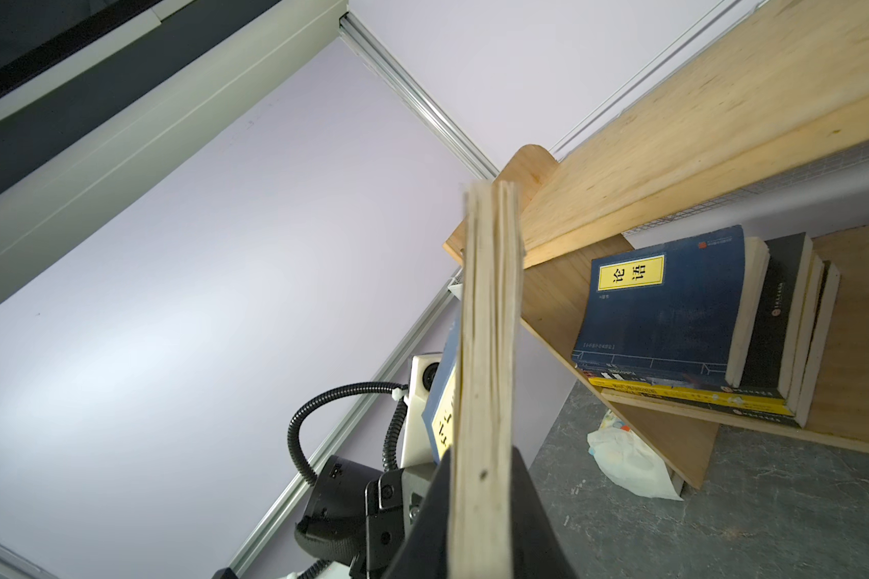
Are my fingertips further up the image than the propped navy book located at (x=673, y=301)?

No.

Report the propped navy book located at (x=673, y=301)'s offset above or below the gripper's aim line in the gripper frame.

9 cm down.

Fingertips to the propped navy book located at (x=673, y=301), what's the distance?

31 cm.

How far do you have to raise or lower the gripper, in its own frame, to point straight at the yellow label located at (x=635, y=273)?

9 cm down.

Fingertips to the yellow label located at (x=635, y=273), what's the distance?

35 cm.

